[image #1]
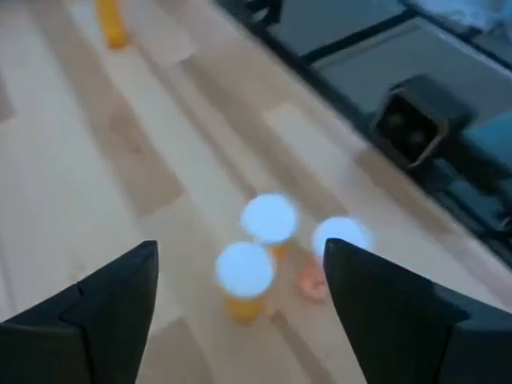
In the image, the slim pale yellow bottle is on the left.
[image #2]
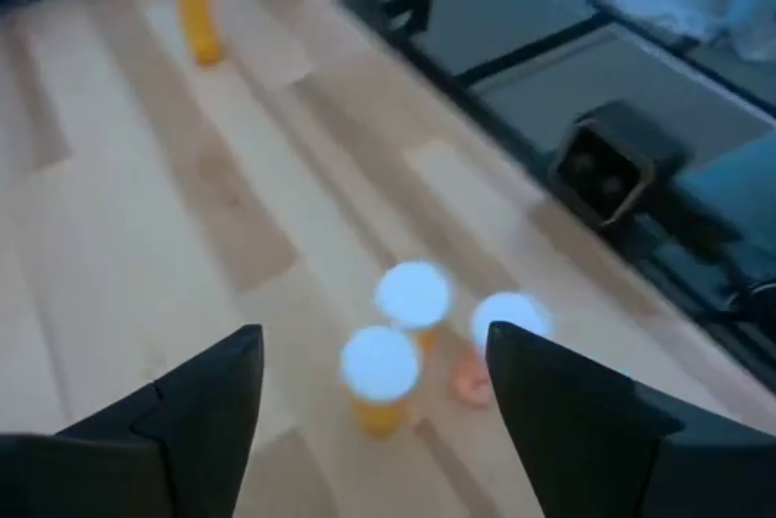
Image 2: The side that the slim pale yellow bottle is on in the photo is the left.
